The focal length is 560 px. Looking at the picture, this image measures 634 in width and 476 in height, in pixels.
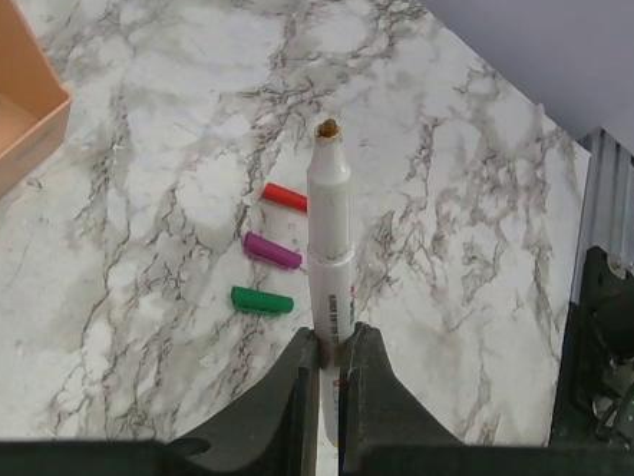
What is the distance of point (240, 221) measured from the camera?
39.8cm

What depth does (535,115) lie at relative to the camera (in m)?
0.661

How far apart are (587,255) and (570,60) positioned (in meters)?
0.250

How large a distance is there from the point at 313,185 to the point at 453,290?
38.6cm

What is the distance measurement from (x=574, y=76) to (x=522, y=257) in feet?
0.945

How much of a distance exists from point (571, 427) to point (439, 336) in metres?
0.149

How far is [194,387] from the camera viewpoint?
0.331 m

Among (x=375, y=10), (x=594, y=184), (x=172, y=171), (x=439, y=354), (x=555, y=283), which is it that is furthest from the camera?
(x=594, y=184)

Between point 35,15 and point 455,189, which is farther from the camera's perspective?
point 455,189

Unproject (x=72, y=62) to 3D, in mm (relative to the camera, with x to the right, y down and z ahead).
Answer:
(-162, -116, 394)

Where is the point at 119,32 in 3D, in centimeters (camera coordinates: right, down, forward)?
(-14.1, -14.7, 42.4)

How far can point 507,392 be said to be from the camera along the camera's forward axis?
0.442 meters

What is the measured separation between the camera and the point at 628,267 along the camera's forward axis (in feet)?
1.966

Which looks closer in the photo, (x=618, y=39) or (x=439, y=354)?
(x=439, y=354)

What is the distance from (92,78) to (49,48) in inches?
1.24

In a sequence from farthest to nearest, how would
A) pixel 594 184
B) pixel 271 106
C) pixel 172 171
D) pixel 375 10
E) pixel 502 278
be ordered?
1. pixel 594 184
2. pixel 375 10
3. pixel 502 278
4. pixel 271 106
5. pixel 172 171

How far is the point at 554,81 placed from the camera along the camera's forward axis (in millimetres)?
689

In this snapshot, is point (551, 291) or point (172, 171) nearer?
point (172, 171)

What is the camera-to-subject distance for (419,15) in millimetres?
634

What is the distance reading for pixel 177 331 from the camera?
341 mm

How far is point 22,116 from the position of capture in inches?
14.03

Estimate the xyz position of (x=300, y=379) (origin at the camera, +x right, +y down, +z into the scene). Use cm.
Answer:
(-0.3, 2.7, 10.5)

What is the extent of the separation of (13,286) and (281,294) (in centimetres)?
15.8
